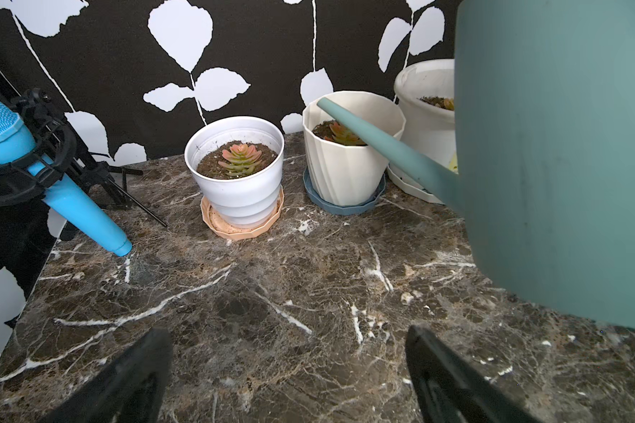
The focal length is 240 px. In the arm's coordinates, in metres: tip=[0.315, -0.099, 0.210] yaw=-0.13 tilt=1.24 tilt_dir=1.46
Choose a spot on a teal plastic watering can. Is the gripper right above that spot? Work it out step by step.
Teal plastic watering can: pixel (542, 192)
Spot straight below the gripper: (302, 406)
Gap right in the image ~ 0.127 m
Gap up in the image ~ 0.054 m
Image right, in the arm's axes = (cos(yaw), sin(yaw)) = (cos(-0.13), sin(-0.13)) = (0.992, -0.130)
Image up, in the arm's axes = (-sin(yaw), cos(yaw)) = (0.130, 0.992)
Move = gap right * image right + gap up * image up = 0.127 * (0.992, -0.130) + 0.054 * (0.130, 0.992) = (0.133, 0.037) m
New position = tip + move = (0.315, -0.099) + (0.133, 0.037) = (0.448, -0.062) m
Length of the move = sqrt(0.133**2 + 0.037**2) = 0.138 m
Lined up (within 0.02 m)? 0.138 >= 0.02, so no
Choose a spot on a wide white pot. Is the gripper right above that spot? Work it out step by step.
Wide white pot: pixel (241, 198)
Spot straight below the gripper: (302, 406)
Gap right in the image ~ -0.063 m
Gap up in the image ~ 0.183 m
Image right, in the arm's axes = (cos(yaw), sin(yaw)) = (cos(-0.13), sin(-0.13)) = (0.992, -0.130)
Image up, in the arm's axes = (-sin(yaw), cos(yaw)) = (0.130, 0.992)
Move = gap right * image right + gap up * image up = -0.063 * (0.992, -0.130) + 0.183 * (0.130, 0.992) = (-0.039, 0.190) m
New position = tip + move = (0.315, -0.099) + (-0.039, 0.190) = (0.276, 0.091) m
Length of the move = sqrt((-0.039)**2 + 0.190**2) = 0.194 m
Lined up (within 0.02 m)? 0.194 >= 0.02, so no
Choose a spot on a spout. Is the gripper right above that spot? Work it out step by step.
Spout: pixel (425, 171)
Spot straight below the gripper: (302, 406)
Gap right in the image ~ 0.115 m
Gap up in the image ~ 0.128 m
Image right, in the arm's axes = (cos(yaw), sin(yaw)) = (cos(-0.13), sin(-0.13)) = (0.992, -0.130)
Image up, in the arm's axes = (-sin(yaw), cos(yaw)) = (0.130, 0.992)
Move = gap right * image right + gap up * image up = 0.115 * (0.992, -0.130) + 0.128 * (0.130, 0.992) = (0.131, 0.112) m
New position = tip + move = (0.315, -0.099) + (0.131, 0.112) = (0.446, 0.013) m
Length of the move = sqrt(0.131**2 + 0.112**2) = 0.172 m
Lined up (within 0.02 m)? 0.172 >= 0.02, so no
